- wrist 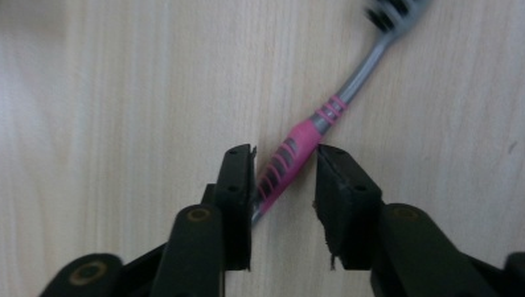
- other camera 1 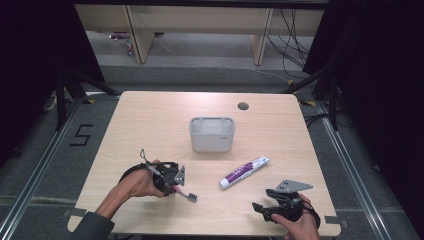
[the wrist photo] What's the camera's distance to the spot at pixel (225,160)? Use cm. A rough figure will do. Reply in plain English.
Approximately 9cm.
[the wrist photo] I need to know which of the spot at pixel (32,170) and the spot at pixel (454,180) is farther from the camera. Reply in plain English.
The spot at pixel (32,170) is more distant.
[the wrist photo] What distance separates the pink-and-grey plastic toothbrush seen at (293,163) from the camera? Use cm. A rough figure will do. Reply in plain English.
Looks like 10cm.
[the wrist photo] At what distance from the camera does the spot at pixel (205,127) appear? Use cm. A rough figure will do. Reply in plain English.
It's roughly 12cm from the lens.
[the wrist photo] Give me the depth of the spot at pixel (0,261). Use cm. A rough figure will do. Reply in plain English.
15cm from the camera.
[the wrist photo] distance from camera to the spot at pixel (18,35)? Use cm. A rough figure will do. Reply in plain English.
Estimated at 13cm.
